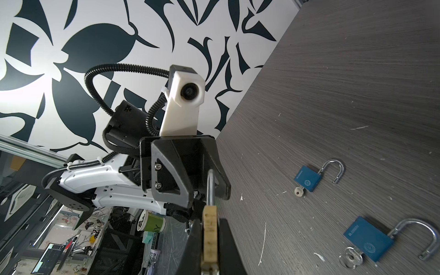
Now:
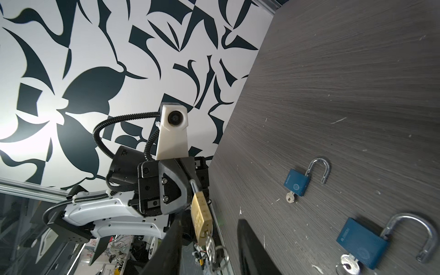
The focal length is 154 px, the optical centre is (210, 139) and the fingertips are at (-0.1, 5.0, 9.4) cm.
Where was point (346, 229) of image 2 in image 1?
[355, 225]
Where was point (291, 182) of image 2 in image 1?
[302, 178]
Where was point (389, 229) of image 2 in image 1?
[396, 230]
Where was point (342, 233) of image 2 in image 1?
[351, 229]
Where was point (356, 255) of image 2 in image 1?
[362, 248]
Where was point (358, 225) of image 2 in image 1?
[367, 224]
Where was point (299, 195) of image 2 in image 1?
[309, 190]
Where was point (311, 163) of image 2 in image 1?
[325, 163]
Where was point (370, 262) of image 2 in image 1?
[375, 256]
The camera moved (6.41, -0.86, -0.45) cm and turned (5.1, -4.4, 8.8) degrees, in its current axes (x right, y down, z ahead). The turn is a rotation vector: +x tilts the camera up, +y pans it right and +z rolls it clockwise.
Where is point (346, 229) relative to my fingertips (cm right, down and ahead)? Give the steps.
Same point in image 1: (355, 225)
Lens distortion: small
Corrected for the turn = (355, 225) rotated by (-5.1, 4.4, -8.8) degrees = (403, 224)
Shift in x = 403 - 346 = 57 px
Pixels from centre = 403 - 210 = 193 px
Depth = (focal length * move right - pixels from centre * move ahead) / shift = (154 * 6.41 - 193 * (-0.45)) / 57 = (987.14 - (-86.85)) / 57 = 1073.99 / 57 = 18.8 cm
Right of the camera ≈ 16.7 cm
Down from the camera ≈ 10.3 cm
Offset = (right, down, depth) - fingertips = (16.7, 10.3, 18.8) - (-0.1, 5.0, 9.4) = (16.8, 5.3, 9.4) cm
Would the fingertips close on that exact spot? no
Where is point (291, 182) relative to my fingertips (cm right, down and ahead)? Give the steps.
Same point in image 1: (302, 178)
Lens distortion: small
Corrected for the turn = (302, 178) rotated by (-5.1, 4.4, -8.8) degrees = (328, 179)
Shift in x = 328 - 291 = 37 px
Pixels from centre = 328 - 210 = 118 px
Depth = (focal length * move right - pixels from centre * move ahead) / shift = (154 * 6.41 - 118 * (-0.45)) / 37 = (987.14 - (-53.1)) / 37 = 1040.24 / 37 = 28.1 cm
Right of the camera ≈ 14.8 cm
Down from the camera ≈ 7.4 cm
Offset = (right, down, depth) - fingertips = (14.8, 7.4, 28.1) - (-0.1, 5.0, 9.4) = (14.9, 2.4, 18.7) cm
Would the fingertips close on that exact spot? no
